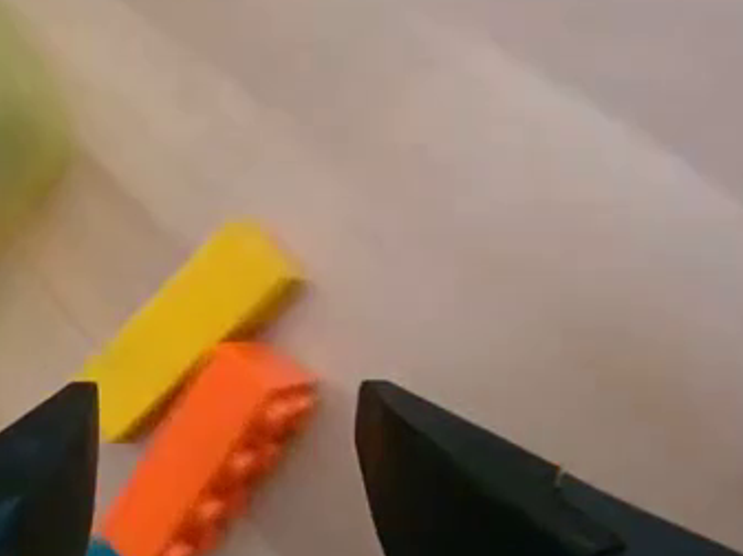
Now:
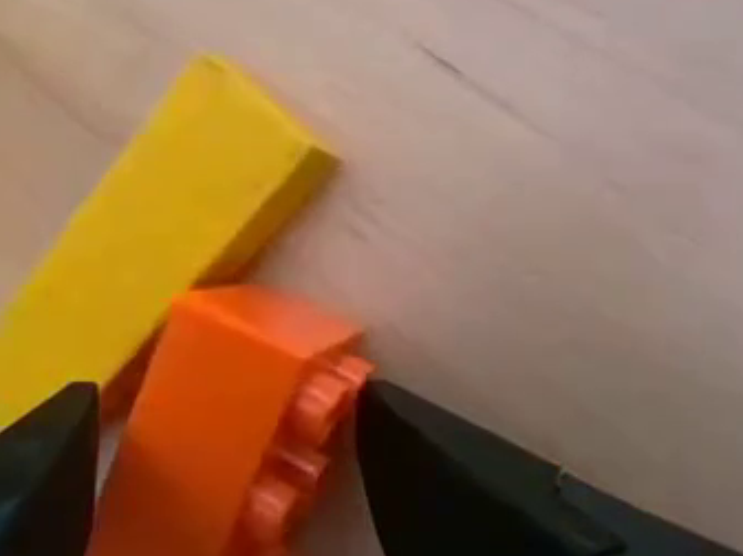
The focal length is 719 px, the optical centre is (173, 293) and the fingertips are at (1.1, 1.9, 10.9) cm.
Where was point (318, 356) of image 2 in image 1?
[280, 387]
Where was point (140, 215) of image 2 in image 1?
[190, 304]
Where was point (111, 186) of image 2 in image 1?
[176, 285]
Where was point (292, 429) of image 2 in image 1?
[260, 426]
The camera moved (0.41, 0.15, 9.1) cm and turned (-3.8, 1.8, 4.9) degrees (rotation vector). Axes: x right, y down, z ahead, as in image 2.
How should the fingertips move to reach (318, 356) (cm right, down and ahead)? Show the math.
In image 1: (280, 387)
Lens distortion: small
Corrected for the turn = (280, 387) rotated by (3.8, -1.8, -4.9) degrees = (262, 330)
Shift in x = 262 − 318 = -56 px
Pixels from centre = 262 − 173 = 89 px
Depth = (focal length × move right − pixels from centre × move ahead) ÷ shift = (719 × 0.41 − 89 × 9.1) ÷ (-56) = (294.79 − 809.9) ÷ (-56) = -515.11 ÷ (-56) = 9.2 cm
Right of the camera = (x − centre x) × depth ÷ focal length = (318 − 173) × 9.2 ÷ 719 = 1.9 cm
Down from the camera = (y − centre y) × depth ÷ focal length = (356 − 293) × 9.2 ÷ 719 = 0.8 cm
Offset = (right, down, depth) − fingertips = (1.9, 0.8, 9.2) − (1.1, 1.9, 10.9) = (0.8, -1.1, -1.7) cm
Would closing now pinch that exact spot? maybe
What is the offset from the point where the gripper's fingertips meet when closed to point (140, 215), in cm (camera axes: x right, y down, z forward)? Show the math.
In image 1: (190, 304)
Lens distortion: small
Corrected for the turn = (190, 304) rotated by (3.8, -1.8, -4.9) degrees = (166, 256)
Shift in y = 256 − 215 = 41 px
Pixels from centre = 256 − 293 = -37 px
Depth = (focal length × move down − pixels from centre × move ahead) ÷ shift = (719 × 0.15 − (-37) × 9.1) ÷ 41 = (107.85 − (-336.7)) ÷ 41 = 444.55 ÷ 41 = 10.8 cm
Right of the camera = (x − centre x) × depth ÷ focal length = (140 − 173) × 10.8 ÷ 719 = -0.5 cm
Down from the camera = (y − centre y) × depth ÷ focal length = (215 − 293) × 10.8 ÷ 719 = -1.2 cm
Offset = (right, down, depth) − fingertips = (-0.5, -1.2, 10.8) − (1.1, 1.9, 10.9) = (-1.6, -3.1, -0.1) cm
Would closing now pinch that exact spot? no
